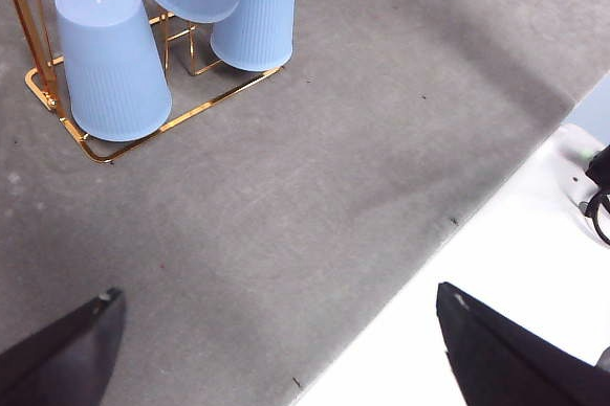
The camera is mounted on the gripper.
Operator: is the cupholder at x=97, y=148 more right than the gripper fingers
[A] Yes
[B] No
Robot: B
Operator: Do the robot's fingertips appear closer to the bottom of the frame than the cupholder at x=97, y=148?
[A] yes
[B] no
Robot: A
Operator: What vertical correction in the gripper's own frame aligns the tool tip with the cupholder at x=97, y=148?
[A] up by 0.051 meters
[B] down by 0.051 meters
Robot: B
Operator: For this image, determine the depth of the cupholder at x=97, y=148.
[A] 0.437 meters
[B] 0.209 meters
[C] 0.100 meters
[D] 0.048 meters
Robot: A
